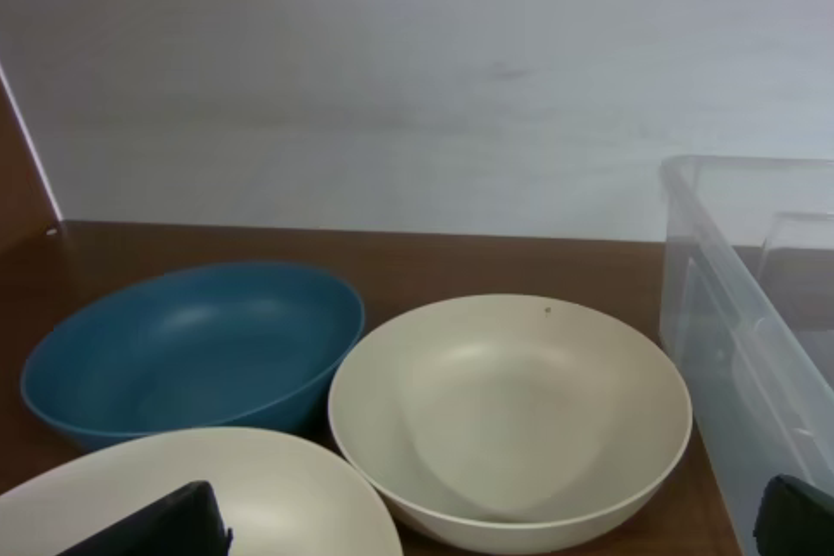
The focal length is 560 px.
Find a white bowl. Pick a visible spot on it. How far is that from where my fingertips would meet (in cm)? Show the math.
Where the fingertips would meet: pixel (492, 510), depth: about 9.5 cm
White bowl: pixel (513, 403), depth: about 37.4 cm
Forward = object depth - fingertip depth = 37.4 - 9.5 = 27.9 cm
Right of the fingertips: about 1.1 cm
Down from the fingertips: about 2.7 cm
Distance = sqrt(forward^2 + right^2 + down^2) = sqrt(27.9^2 + 1.1^2 + 2.7^2) = 28.1 cm
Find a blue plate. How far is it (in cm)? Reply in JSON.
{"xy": [213, 346], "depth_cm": 42.6}
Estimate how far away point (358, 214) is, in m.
0.63
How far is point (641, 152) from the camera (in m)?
0.57
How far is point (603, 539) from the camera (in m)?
0.29
